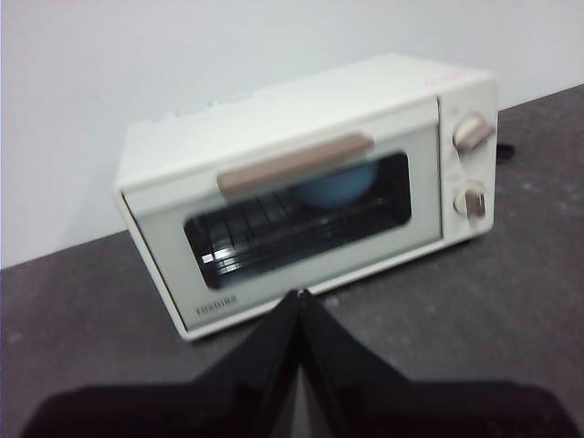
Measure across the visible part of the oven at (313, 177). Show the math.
Real size: about 35.3 cm
Edges: (136, 242), (495, 111)
Size in pixels = sqrt((495 - 136)^2 + (242 - 111)^2) = 382 px
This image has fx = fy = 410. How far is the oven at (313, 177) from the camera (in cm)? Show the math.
Distance = focal length * real size / size in pixels = 410 * 35.3 / 382 = 37.9 cm
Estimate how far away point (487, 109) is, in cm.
39.5
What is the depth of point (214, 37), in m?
0.65
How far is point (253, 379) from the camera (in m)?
0.08
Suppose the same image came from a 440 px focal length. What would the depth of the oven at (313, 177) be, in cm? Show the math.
Distance = focal length * real size / size in pixels = 440 * 35.3 / 382 = 40.7 cm
